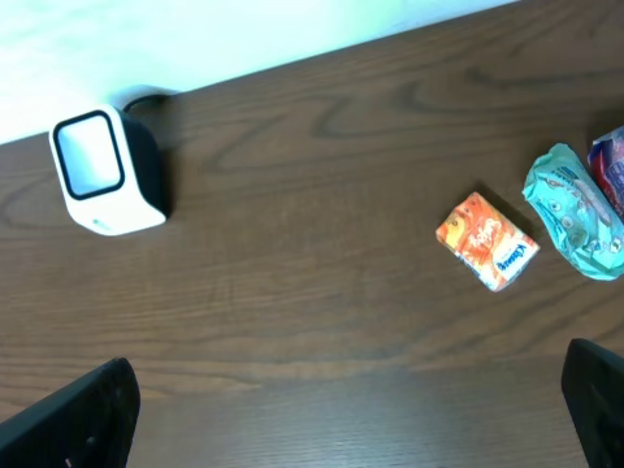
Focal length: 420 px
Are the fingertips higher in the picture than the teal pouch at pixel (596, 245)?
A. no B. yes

A

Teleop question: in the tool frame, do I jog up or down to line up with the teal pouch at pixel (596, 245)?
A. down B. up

A

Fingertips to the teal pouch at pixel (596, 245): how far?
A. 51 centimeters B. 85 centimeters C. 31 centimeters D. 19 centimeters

C

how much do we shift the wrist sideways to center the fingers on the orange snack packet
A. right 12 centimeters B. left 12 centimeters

A

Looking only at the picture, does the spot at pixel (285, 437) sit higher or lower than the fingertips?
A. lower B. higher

A

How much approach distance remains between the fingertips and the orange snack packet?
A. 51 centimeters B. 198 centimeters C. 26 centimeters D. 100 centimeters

C

